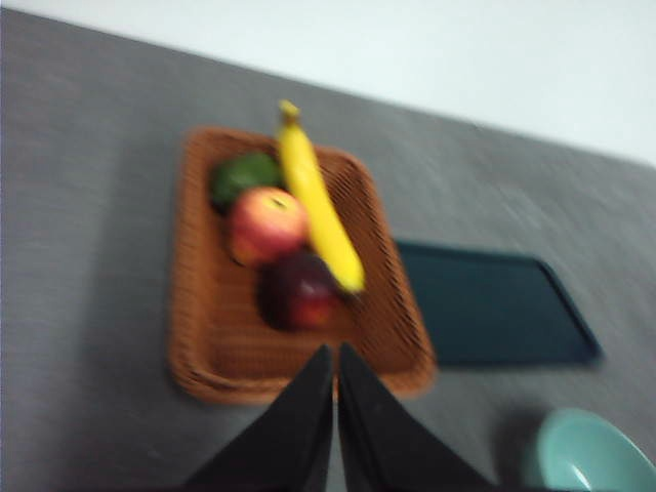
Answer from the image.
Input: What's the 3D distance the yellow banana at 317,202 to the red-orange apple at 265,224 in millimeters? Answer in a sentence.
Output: Measured in 3D, the distance from the yellow banana at 317,202 to the red-orange apple at 265,224 is 82 millimetres.
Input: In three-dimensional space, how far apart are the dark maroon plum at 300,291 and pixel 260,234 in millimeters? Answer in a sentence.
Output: The distance of the dark maroon plum at 300,291 from pixel 260,234 is about 64 millimetres.
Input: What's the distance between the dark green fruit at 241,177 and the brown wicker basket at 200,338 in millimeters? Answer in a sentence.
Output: distance from the dark green fruit at 241,177 to the brown wicker basket at 200,338 is roughly 167 millimetres
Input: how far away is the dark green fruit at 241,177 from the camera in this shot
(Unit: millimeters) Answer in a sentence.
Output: From where the picture was taken, the dark green fruit at 241,177 is about 434 millimetres away.
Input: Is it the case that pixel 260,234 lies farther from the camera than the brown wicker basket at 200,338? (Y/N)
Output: Y.
